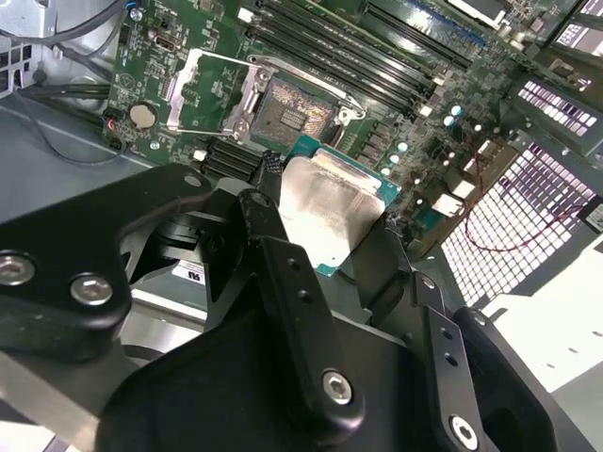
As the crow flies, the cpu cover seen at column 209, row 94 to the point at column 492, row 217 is 24 cm.
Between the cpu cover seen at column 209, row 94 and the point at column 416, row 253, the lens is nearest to the cpu cover seen at column 209, row 94.
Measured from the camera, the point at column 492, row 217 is 29 cm away.
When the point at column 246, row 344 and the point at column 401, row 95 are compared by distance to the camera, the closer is the point at column 246, row 344.
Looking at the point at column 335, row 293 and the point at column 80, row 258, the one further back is the point at column 335, row 293.
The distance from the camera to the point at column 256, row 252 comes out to 9 cm.
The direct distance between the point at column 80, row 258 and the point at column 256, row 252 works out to 4 cm.
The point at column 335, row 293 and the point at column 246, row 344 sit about 25 cm from each other.
